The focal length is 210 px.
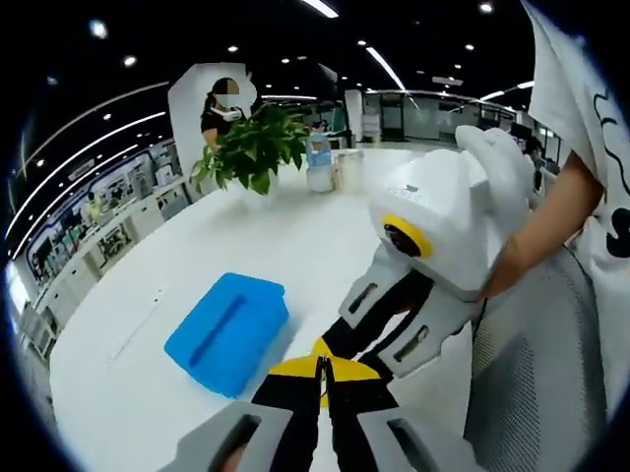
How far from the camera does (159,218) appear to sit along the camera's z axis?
185.1cm

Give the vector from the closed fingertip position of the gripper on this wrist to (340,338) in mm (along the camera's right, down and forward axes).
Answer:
(6, 1, 22)

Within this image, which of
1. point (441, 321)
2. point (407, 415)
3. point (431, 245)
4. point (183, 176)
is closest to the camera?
point (407, 415)

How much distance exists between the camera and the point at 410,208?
0.075m

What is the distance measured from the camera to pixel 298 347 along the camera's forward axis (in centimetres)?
25.5

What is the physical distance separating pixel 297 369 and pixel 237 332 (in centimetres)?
23.4

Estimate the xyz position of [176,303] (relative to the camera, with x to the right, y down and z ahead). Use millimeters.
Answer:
(-311, 102, 342)

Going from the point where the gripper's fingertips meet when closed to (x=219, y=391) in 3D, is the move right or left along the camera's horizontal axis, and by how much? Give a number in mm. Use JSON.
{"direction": "left", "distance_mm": 120}

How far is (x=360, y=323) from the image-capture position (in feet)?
0.440

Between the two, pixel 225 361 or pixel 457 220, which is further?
pixel 225 361

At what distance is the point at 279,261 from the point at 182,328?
0.766 ft

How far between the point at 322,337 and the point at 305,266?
249 mm

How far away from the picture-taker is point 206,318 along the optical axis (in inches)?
10.68

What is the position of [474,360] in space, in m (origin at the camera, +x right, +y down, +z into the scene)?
(0.199, 0.142, 0.200)

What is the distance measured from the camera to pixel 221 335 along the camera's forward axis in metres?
0.273

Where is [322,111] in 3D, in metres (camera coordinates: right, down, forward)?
(-0.110, -3.703, 4.479)

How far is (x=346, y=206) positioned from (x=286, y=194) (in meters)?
0.267

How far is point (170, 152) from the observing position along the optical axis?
3041mm

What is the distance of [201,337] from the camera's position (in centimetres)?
25.8

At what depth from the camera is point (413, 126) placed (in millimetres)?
4728

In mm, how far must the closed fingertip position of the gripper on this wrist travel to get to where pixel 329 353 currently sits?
24

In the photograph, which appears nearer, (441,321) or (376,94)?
(441,321)

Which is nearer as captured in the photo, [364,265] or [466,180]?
[466,180]

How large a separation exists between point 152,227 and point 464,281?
268.1cm

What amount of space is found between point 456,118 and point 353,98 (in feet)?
9.879

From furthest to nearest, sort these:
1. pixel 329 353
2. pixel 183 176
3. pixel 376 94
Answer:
pixel 376 94
pixel 183 176
pixel 329 353

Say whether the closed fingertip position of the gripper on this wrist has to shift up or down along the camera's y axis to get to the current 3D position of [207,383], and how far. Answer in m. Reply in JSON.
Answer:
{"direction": "down", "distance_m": 0.080}
